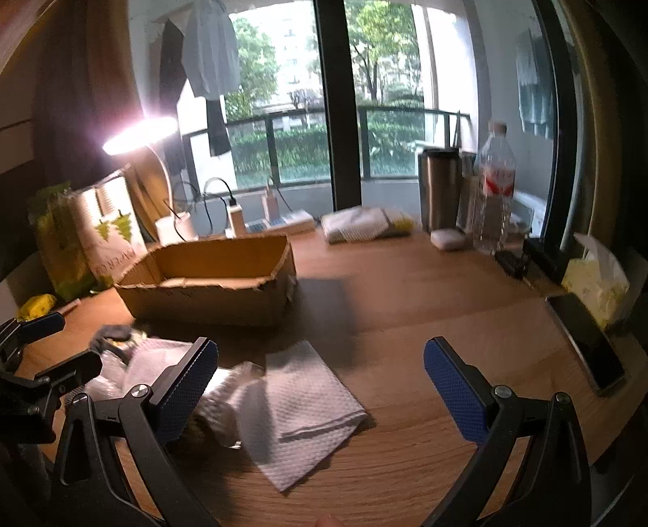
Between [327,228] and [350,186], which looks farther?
[350,186]

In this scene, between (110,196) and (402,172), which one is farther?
(402,172)

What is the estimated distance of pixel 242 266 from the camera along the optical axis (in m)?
0.378

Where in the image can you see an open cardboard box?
(211,284)

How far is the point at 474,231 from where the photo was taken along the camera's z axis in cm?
39.5

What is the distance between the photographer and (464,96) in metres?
1.498

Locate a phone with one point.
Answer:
(587, 340)

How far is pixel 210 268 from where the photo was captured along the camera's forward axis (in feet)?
1.259

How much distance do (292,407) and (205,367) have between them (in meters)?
0.129

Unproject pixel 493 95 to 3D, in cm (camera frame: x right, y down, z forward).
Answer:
(143.4, -140.7, 133.1)

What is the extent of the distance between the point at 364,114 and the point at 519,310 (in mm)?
1947

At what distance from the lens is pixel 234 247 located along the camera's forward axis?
14.47 inches

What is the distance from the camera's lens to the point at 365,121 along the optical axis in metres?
1.758

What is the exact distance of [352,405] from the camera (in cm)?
18.3

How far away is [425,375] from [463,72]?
7.756 feet

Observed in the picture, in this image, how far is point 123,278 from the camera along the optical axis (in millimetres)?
297

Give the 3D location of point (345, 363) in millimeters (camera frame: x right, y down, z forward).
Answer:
(25, 97, 233)

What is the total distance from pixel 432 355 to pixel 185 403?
0.104 meters

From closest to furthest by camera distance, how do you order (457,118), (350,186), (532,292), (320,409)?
(320,409)
(532,292)
(350,186)
(457,118)
